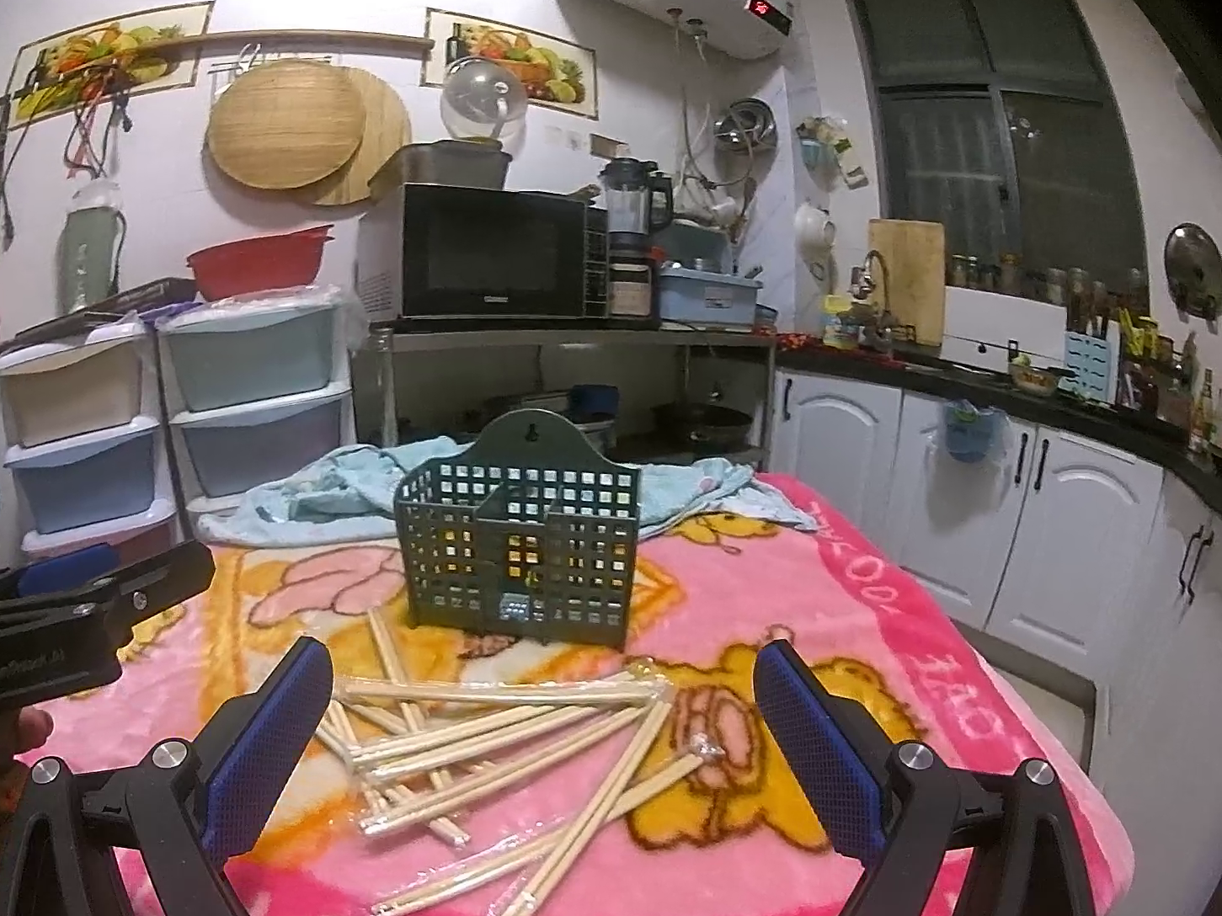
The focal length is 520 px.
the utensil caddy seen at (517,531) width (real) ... 17.4 cm
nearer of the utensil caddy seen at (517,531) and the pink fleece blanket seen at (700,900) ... The pink fleece blanket
